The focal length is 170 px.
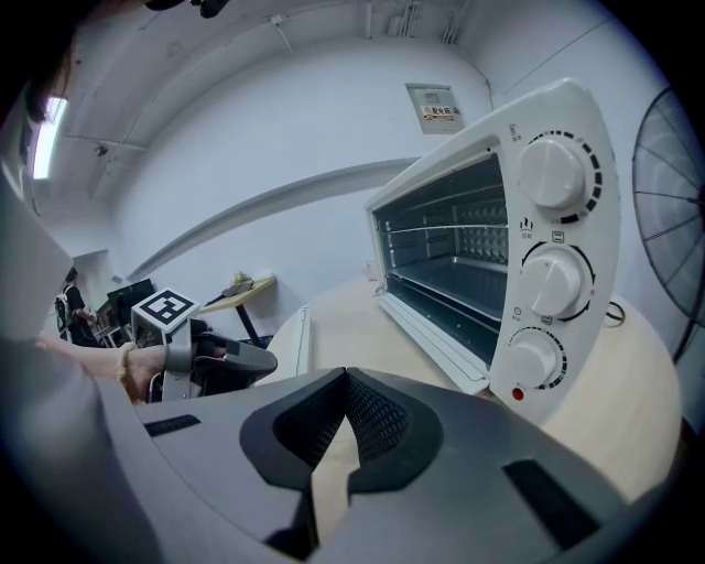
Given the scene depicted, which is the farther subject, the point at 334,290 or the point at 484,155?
the point at 334,290

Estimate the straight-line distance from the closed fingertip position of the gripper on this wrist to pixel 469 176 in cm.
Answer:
21.1

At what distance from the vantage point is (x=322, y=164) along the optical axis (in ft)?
3.53

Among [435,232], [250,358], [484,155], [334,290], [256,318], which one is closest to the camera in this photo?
[484,155]

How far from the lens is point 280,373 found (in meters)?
0.26

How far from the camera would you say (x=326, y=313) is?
475 millimetres

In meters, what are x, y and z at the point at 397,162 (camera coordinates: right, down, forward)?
(0.361, -0.947, 1.092)

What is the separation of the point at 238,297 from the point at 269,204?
2.752 feet

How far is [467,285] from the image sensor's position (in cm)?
26.4

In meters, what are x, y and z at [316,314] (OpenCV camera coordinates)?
(-0.100, 0.089, 0.485)

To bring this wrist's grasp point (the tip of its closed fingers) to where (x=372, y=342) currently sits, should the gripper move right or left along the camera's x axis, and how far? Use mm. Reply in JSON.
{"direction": "right", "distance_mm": 50}

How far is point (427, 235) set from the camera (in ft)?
1.31

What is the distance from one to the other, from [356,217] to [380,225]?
1.01 metres

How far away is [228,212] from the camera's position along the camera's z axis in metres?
1.25

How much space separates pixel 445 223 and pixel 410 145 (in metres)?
1.08

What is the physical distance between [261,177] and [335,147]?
63.0 cm

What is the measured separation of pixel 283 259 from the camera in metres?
1.43

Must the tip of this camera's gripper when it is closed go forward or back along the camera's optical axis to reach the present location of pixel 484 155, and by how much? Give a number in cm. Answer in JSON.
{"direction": "back", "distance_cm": 2.1}

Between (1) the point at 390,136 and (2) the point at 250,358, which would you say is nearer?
(2) the point at 250,358

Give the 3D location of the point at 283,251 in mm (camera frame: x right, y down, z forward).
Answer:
(-593, -294, 1405)

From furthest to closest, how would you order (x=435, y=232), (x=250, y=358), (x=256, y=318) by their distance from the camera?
1. (x=256, y=318)
2. (x=435, y=232)
3. (x=250, y=358)

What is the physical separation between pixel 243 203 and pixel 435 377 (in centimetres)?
166.2

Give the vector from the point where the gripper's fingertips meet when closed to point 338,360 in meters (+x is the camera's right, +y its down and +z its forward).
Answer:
(-0.014, 0.082, 0.172)

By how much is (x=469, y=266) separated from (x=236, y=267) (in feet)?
5.93

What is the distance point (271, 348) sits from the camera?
0.34 meters

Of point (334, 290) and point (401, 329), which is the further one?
point (334, 290)

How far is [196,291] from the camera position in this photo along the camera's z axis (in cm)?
156.2
